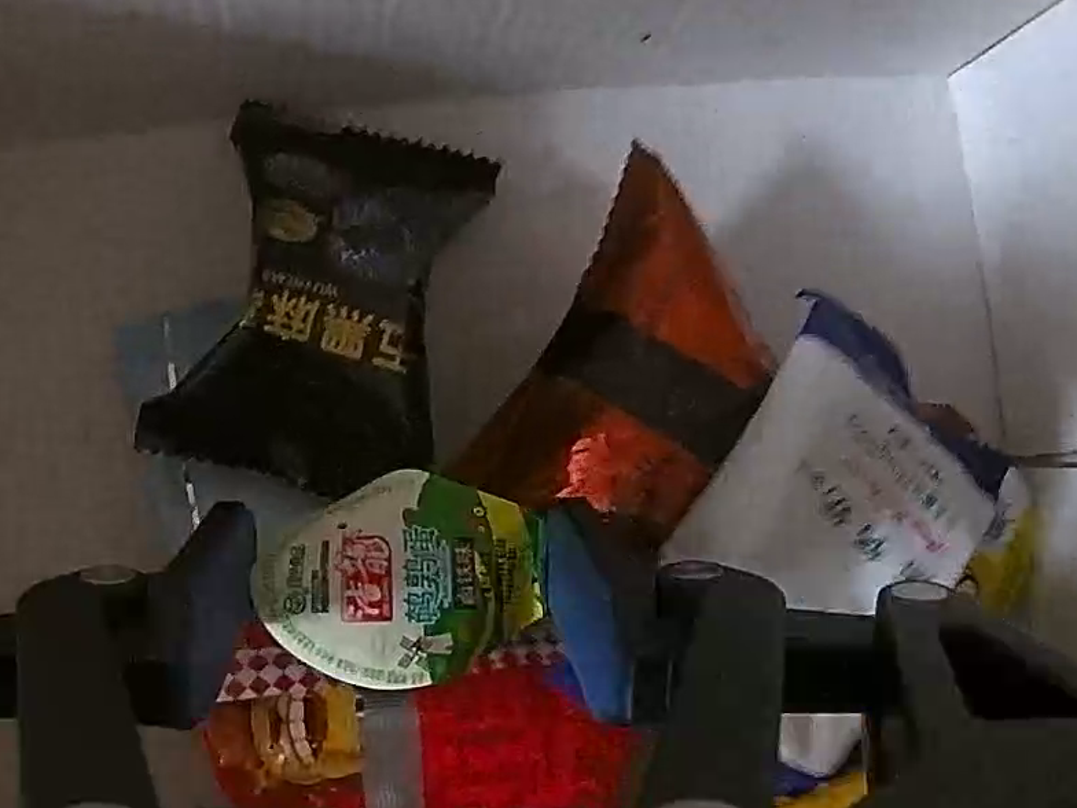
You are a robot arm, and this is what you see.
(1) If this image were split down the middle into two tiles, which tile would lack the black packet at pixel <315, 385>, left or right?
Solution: right
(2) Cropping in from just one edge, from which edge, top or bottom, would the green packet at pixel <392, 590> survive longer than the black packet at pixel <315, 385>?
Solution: top
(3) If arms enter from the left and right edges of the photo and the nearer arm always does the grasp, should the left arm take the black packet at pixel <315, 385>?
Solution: yes
